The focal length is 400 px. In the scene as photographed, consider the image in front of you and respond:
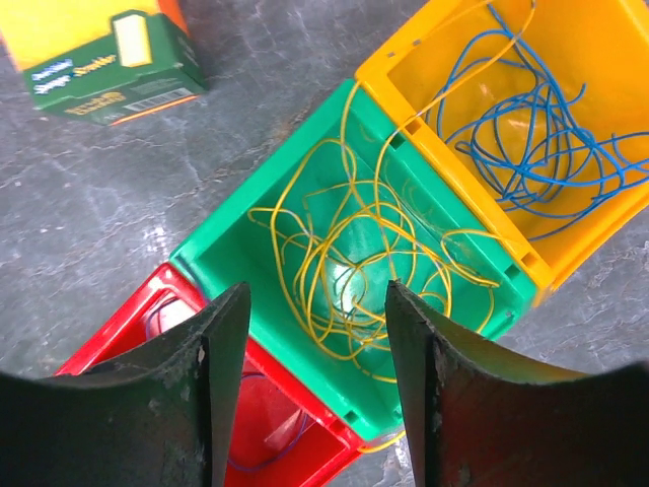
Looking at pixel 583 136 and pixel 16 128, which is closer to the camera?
pixel 583 136

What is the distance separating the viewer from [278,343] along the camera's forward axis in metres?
0.197

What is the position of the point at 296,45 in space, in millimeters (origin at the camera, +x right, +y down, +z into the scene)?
(-16, -124, 246)

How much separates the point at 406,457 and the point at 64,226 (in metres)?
0.298

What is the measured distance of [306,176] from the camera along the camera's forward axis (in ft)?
0.842

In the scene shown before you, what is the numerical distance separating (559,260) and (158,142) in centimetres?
25.8

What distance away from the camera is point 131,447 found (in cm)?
5.9

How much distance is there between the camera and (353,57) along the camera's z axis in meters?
0.249

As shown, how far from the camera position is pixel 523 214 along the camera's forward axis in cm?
26.8

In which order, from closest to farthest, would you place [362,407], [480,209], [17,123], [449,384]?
[449,384]
[480,209]
[362,407]
[17,123]

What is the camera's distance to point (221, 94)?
24.9 cm

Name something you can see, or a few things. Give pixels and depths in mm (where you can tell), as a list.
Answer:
- yellow bin (406, 82): 251 mm
- red bin (335, 436)
- green bin (234, 259): 229 mm

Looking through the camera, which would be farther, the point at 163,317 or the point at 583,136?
the point at 163,317

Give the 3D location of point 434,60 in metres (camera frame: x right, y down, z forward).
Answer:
(0.071, -0.116, 0.249)

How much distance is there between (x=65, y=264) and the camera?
0.263 meters

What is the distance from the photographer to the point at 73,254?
0.262m

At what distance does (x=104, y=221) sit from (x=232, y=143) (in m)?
0.099
